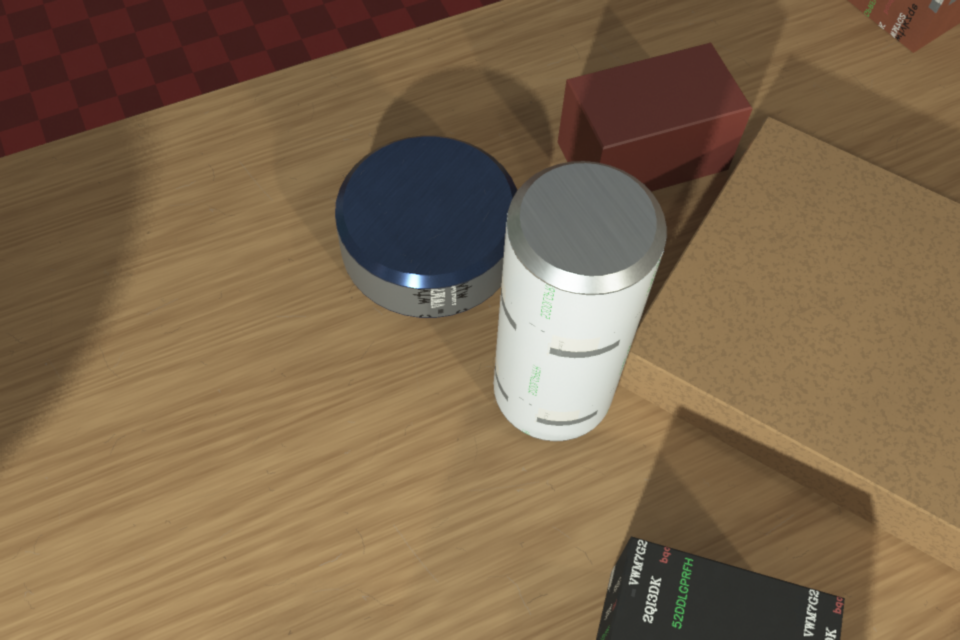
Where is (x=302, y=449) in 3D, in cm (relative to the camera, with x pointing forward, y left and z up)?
(42.1, 7.7, -5.6)

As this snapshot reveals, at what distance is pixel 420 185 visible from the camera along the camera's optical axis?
447 millimetres

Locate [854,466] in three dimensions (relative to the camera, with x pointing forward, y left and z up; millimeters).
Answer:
(389, -149, -58)

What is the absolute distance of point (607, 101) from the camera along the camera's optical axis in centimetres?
45.7

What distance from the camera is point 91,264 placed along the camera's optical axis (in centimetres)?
46.4

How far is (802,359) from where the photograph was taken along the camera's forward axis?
1.350 feet

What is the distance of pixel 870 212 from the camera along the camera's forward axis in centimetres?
44.9

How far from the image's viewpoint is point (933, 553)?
401mm

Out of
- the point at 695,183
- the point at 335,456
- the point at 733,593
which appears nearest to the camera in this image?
the point at 733,593

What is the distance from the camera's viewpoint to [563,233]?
12.48 inches

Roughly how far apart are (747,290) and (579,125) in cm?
11.2

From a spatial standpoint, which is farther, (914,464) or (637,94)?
(637,94)

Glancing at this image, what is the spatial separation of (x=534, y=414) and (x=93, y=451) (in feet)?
0.623

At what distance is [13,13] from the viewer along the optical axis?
1566 mm

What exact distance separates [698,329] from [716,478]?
6.5 cm

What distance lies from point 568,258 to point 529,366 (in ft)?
0.222

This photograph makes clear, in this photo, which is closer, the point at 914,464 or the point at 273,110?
the point at 914,464

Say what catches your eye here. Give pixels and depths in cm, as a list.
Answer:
- can (425, 225): 43.7 cm
